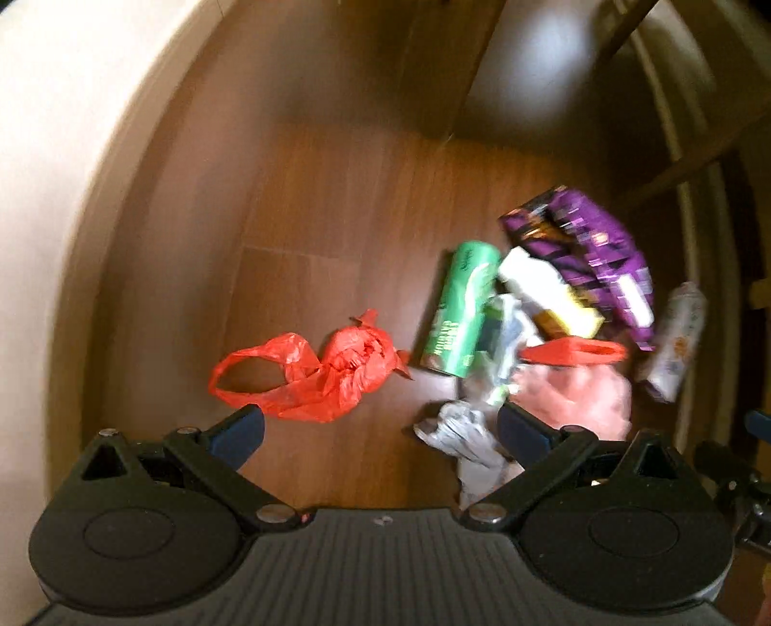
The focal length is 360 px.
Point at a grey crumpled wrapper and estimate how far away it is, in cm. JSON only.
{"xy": [463, 434], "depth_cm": 34.0}
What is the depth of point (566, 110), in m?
0.44
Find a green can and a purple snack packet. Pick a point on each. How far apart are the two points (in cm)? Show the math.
Green can: at (460, 308), depth ≈ 35.4 cm
Purple snack packet: at (593, 255), depth ≈ 33.1 cm
Difference across the image ≈ 15.7 cm
Depth difference = 35.4 − 33.1 = 2.3 cm
Total distance = √(difference across the image² + depth difference²) = √(15.7² + 2.3²) = 15.9 cm
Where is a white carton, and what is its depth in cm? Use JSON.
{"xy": [675, 342], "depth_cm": 34.7}
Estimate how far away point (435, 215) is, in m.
0.42
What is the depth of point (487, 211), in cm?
42.1
